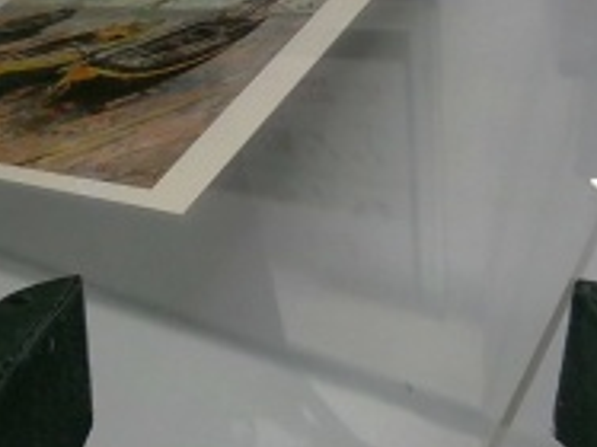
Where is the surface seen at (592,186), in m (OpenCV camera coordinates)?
(0.067, -0.008, 0.164)

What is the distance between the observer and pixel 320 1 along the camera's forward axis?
188 millimetres

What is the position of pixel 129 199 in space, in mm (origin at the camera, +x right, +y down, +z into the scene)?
(-34, -5, 140)

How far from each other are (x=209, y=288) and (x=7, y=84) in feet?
0.291

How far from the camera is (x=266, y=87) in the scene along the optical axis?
16.0 cm

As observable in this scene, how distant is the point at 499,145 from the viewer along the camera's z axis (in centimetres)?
18.1

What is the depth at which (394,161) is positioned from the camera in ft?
0.629

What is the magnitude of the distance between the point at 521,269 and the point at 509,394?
30mm

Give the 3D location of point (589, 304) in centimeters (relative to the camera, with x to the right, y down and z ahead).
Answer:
(3.7, 1.1, 9.1)

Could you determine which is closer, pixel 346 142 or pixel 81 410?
pixel 81 410

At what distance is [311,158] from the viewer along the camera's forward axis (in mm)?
205

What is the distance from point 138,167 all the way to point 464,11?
0.116m

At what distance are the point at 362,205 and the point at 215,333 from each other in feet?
0.170

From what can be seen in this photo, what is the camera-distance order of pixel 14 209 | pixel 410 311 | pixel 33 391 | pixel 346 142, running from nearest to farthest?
pixel 33 391
pixel 410 311
pixel 346 142
pixel 14 209

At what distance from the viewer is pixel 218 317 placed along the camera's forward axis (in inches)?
7.30

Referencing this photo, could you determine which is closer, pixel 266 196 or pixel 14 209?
pixel 266 196

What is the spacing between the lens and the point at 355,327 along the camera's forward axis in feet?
0.548

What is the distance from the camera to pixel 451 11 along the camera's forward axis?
216 mm

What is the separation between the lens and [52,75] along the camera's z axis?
204 millimetres

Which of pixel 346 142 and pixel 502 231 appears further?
pixel 346 142

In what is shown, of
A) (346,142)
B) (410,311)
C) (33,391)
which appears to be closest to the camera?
(33,391)

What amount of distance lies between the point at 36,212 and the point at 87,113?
3.25 inches

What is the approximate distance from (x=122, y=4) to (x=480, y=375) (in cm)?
16.4
